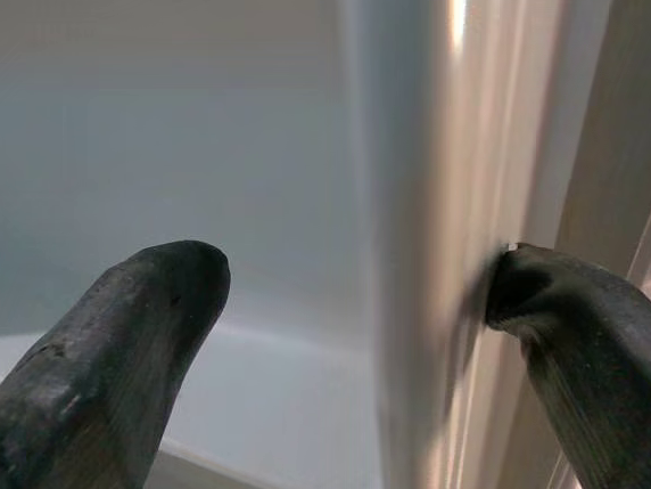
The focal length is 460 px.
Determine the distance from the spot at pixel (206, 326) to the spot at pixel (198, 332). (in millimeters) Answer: roughly 5 mm
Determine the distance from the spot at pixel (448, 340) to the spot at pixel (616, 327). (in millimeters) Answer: roughly 25 mm
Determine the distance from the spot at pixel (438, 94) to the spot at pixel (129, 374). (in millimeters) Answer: roughly 57 mm
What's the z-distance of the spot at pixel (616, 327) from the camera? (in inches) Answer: roughly 2.6 in
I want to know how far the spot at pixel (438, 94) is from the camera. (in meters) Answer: roughly 0.061 m
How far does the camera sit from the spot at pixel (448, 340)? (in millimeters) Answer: roughly 80 mm
